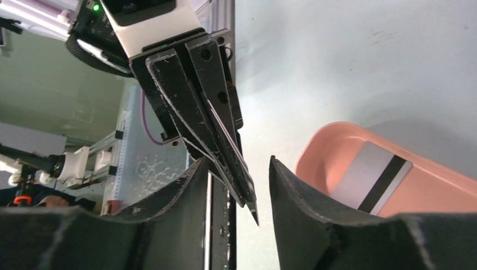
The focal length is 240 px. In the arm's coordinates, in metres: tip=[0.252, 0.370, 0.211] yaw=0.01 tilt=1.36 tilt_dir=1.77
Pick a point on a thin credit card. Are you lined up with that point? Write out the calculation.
Thin credit card: at (378, 169)
Where the gripper would land if lowered straight down: (348, 198)
Offset right in the picture: about 0.038 m
Offset up in the picture: about 0.029 m
Picture right, in the arm's axes = (cos(yaw), sin(yaw)) = (cos(0.01), sin(0.01)) = (1.000, 0.010)
Picture up, in the arm's axes = (-sin(yaw), cos(yaw)) = (-0.010, 1.000)
Move = offset right * picture right + offset up * picture up = 0.038 * (1.000, 0.010) + 0.029 * (-0.010, 1.000) = (0.038, 0.029) m
Goal = tip + move = (0.252, 0.370) + (0.038, 0.029) = (0.290, 0.399) m
Length of the move = sqrt(0.038^2 + 0.029^2) = 0.048 m
Lined up (within 0.02 m)? 0.048 >= 0.02, so no
